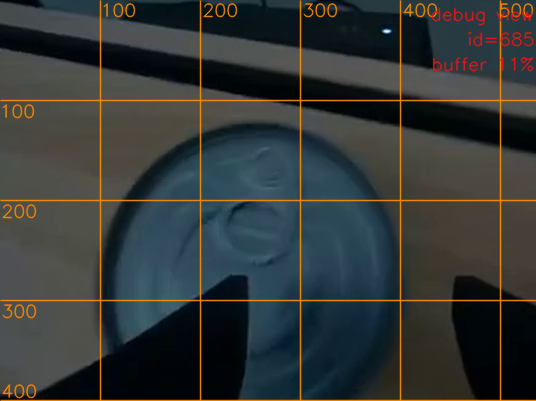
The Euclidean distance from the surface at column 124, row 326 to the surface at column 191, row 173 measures 0.048 meters.
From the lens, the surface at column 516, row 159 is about 0.145 meters away.
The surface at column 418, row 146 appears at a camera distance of 0.158 meters.
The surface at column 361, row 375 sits 0.116 meters from the camera.
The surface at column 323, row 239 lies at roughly 0.126 meters from the camera.
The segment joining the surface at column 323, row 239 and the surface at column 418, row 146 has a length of 0.056 meters.
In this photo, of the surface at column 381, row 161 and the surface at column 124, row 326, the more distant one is the surface at column 381, row 161.
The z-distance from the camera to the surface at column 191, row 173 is 0.143 meters.
